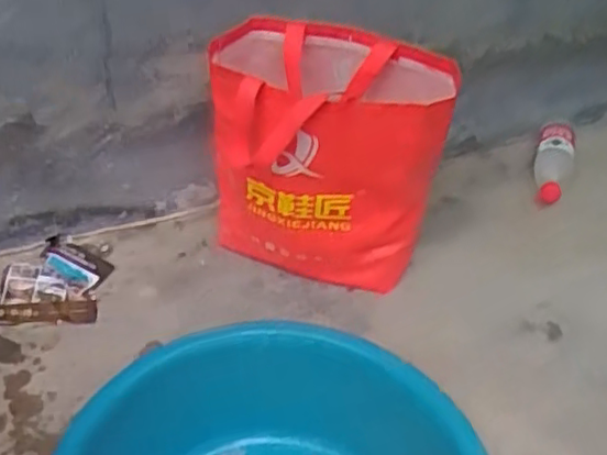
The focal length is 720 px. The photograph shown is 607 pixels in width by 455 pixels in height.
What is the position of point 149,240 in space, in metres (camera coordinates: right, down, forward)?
(-0.230, 0.019, 1.065)

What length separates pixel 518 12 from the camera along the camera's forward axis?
1.201 metres

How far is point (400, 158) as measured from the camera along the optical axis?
0.858 m

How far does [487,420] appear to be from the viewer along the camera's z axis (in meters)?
0.863

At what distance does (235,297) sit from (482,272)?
1.167 ft

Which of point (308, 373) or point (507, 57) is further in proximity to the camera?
point (507, 57)

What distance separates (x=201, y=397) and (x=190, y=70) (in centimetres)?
45.2

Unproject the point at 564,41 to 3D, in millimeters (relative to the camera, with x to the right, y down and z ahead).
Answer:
(453, -324, 1258)

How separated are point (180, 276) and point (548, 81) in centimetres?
74.7

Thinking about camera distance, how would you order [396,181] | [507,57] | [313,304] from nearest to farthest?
1. [396,181]
2. [313,304]
3. [507,57]

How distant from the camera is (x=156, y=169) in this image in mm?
1048

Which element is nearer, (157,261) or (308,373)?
(308,373)

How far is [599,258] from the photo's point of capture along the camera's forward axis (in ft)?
3.564

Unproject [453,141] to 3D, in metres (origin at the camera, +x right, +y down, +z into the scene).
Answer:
(0.264, -0.152, 1.275)

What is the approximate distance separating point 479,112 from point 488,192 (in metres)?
0.159

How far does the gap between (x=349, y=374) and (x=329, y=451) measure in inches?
4.31

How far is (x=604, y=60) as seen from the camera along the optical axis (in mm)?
1326

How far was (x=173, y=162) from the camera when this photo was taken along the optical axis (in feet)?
3.467

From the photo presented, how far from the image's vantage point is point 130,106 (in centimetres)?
97.0

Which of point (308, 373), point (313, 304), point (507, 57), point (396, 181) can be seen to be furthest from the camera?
point (507, 57)

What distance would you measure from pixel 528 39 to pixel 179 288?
729 millimetres

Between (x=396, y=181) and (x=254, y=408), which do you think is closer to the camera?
(x=254, y=408)

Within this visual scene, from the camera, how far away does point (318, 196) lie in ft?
2.948
